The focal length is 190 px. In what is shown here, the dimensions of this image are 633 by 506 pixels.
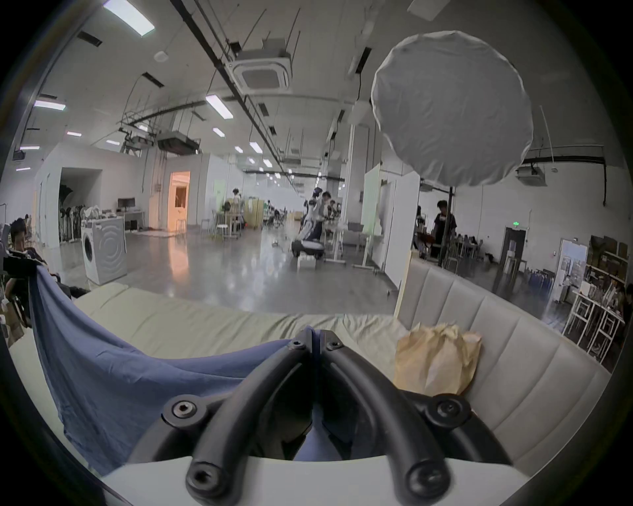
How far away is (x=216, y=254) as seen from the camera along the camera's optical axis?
3655 mm

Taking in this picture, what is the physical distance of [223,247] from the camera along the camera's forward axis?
4.229 metres

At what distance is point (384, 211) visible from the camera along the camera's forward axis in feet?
11.723

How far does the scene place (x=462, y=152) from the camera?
0.642m

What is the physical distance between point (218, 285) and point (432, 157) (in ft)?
8.525

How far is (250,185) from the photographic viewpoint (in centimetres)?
680.8

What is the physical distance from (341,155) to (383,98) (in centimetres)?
654.1

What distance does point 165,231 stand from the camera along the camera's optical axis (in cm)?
526.5

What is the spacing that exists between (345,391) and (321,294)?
2.336 metres

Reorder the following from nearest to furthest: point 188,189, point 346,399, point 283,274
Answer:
point 346,399 → point 283,274 → point 188,189

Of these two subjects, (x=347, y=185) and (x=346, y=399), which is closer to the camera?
(x=346, y=399)

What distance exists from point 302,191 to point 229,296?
18.498ft

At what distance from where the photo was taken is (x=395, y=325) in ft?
2.897

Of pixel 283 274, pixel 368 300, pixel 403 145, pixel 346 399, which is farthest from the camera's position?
pixel 283 274

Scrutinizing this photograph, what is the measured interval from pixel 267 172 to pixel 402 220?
5845mm

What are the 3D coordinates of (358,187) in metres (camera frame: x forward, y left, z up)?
(5.428, -1.276, 2.007)

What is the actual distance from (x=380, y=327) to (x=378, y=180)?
10.740ft

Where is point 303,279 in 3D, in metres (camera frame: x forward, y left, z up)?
(2.813, 0.208, -0.401)

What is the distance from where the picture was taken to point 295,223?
6.907m

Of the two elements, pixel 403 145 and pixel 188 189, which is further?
pixel 188 189

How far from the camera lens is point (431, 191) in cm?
730.0

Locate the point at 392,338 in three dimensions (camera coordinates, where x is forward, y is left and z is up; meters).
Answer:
(0.770, -0.354, -0.396)

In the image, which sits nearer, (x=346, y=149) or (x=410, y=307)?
(x=410, y=307)
